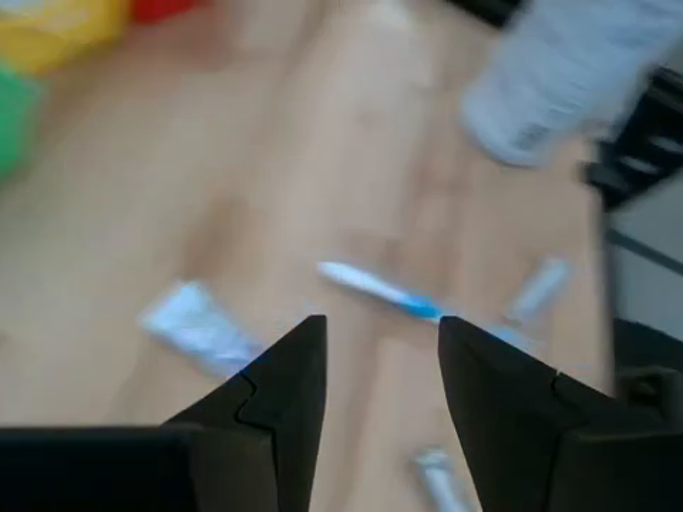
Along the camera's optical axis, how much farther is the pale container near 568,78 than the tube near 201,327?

about 8.8 centimetres

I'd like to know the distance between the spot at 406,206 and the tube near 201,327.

about 19.1 centimetres

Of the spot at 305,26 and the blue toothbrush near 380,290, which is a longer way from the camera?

the spot at 305,26

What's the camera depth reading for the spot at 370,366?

about 30.4 centimetres

